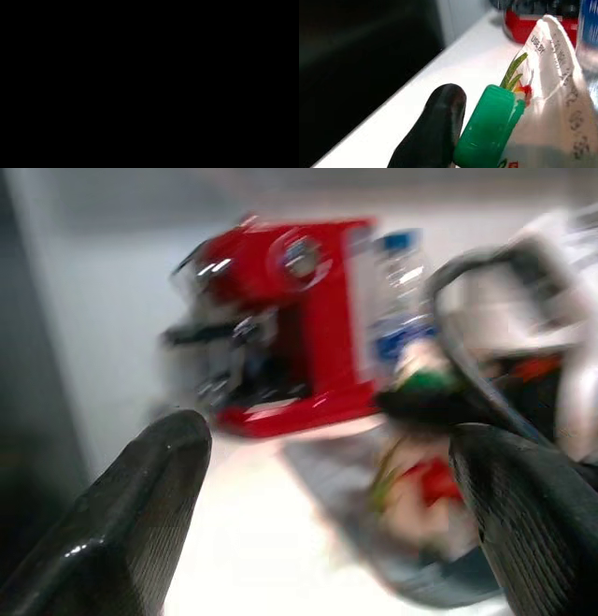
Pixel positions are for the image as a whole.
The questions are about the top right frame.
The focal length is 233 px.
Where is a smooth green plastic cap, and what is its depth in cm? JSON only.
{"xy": [487, 133], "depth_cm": 7.8}
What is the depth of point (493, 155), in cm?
7.7
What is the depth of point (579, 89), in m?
0.068
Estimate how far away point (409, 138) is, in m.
0.069
